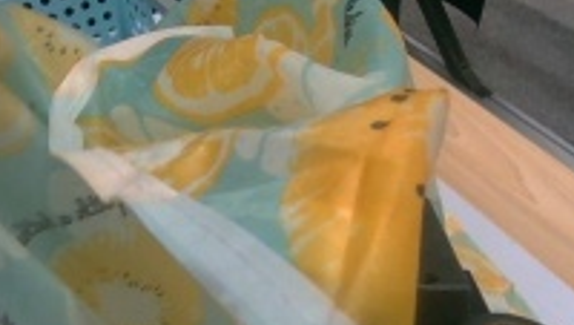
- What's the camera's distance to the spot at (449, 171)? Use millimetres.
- 476 millimetres
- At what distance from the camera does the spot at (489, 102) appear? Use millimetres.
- 1475 millimetres
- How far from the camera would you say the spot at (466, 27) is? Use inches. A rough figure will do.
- 67 inches
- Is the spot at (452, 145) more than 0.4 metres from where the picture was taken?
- yes
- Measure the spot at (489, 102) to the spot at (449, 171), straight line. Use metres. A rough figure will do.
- 1.07 metres
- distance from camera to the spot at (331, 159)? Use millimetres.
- 92 millimetres
